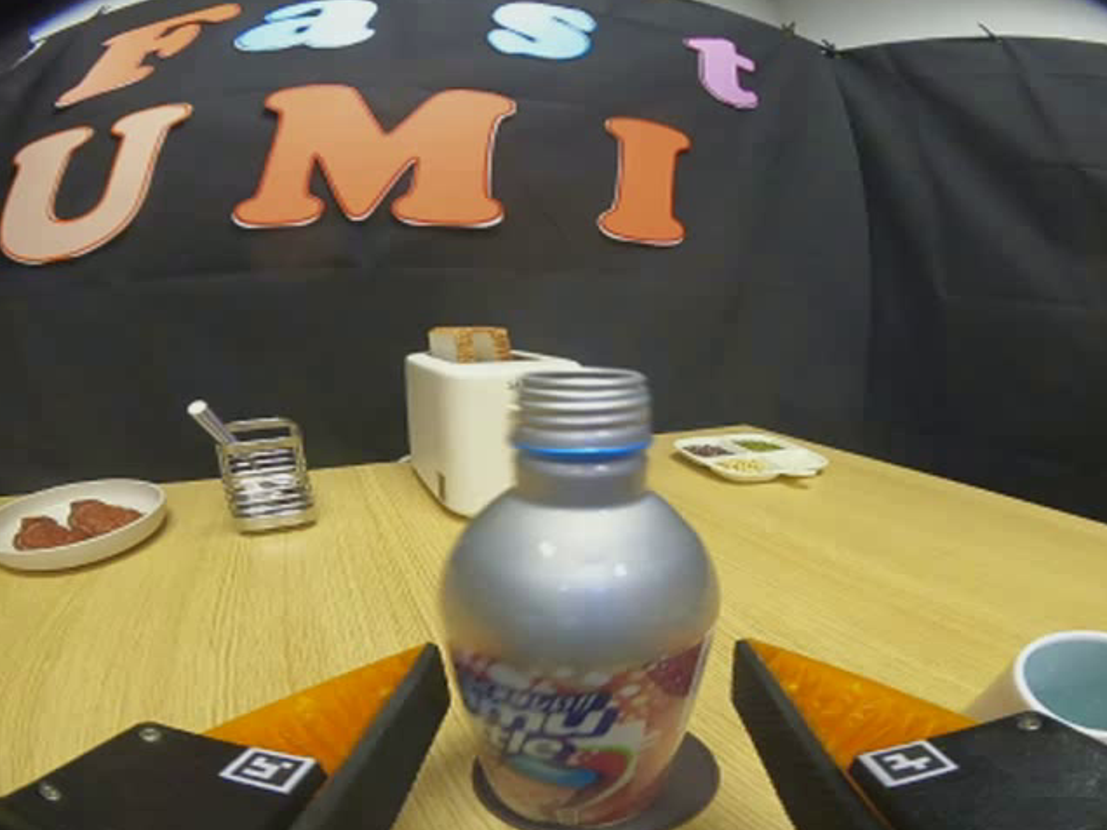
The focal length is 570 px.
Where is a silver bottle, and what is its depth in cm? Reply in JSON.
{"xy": [580, 609], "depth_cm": 11.3}
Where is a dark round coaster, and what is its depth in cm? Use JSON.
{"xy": [688, 801], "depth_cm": 16.3}
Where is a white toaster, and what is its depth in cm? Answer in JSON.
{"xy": [472, 427], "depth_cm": 41.2}
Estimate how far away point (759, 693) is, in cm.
12.2
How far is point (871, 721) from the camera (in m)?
0.095
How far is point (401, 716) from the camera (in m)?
0.113
